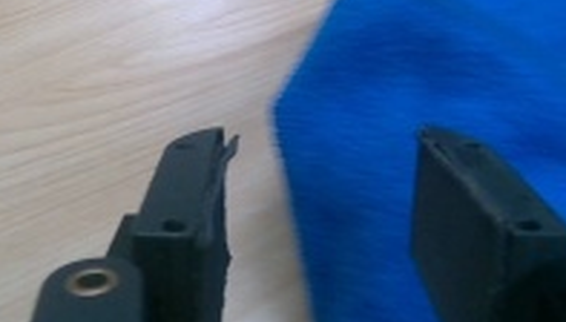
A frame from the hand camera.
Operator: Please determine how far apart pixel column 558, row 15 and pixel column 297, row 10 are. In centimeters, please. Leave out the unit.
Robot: 10
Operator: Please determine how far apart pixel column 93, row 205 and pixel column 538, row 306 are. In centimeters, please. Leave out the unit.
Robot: 14
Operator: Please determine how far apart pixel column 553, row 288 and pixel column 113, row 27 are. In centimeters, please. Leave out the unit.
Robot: 20
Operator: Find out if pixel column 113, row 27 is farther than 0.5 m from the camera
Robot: no
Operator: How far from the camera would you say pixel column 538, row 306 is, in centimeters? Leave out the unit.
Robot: 7
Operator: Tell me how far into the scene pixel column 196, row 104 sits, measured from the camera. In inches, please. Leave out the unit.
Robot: 8
